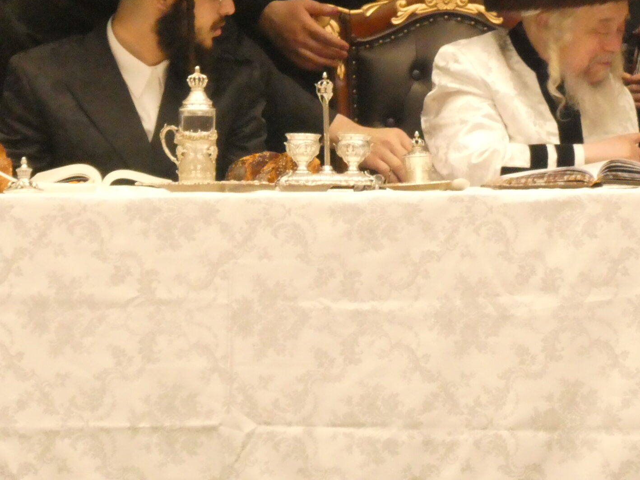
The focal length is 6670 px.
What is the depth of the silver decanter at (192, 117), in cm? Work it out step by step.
Opposite edges: (196, 66), (196, 184)
Physical size ≈ 21.6 cm
Size in pixels = 184 - 66 = 118 px
Distance = focal length * physical size / size in pixels = 6670 * 21.6 / 118 = 1220.9 cm
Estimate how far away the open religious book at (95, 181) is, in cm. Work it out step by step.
Opposite edges: (10, 180), (171, 180)
Physical size ≈ 29.7 cm
Size in pixels = 171 - 10 = 161 px
Distance = focal length * physical size / size in pixels = 6670 * 29.7 / 161 = 1230.4 cm
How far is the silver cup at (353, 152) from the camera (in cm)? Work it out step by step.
Opposite edges: (353, 132), (353, 176)
Physical size ≈ 8.0 cm
Size in pixels = 176 - 132 = 44 px
Distance = focal length * physical size / size in pixels = 6670 * 8.0 / 44 = 1212.7 cm
